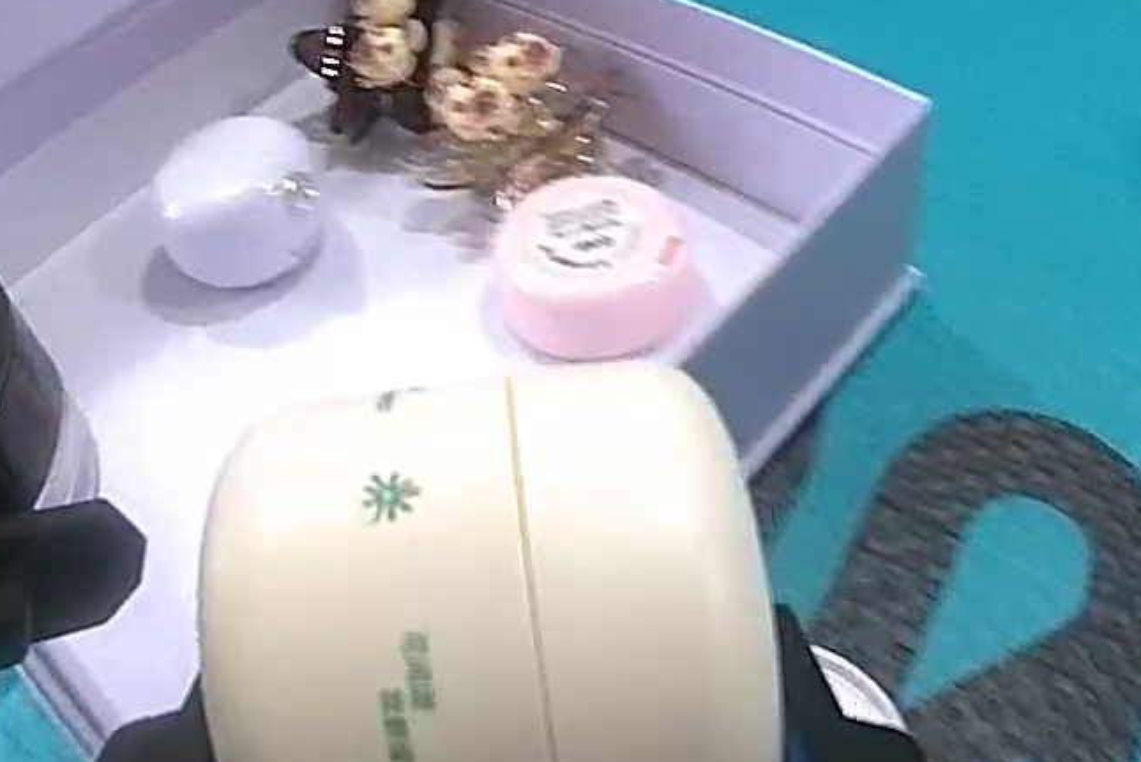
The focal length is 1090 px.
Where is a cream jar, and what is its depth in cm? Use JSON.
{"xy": [493, 637], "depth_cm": 8.0}
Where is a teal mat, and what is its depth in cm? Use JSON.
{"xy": [1134, 39], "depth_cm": 34.6}
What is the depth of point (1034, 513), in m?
0.23
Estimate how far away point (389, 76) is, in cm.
31.1
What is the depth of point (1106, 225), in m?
0.29
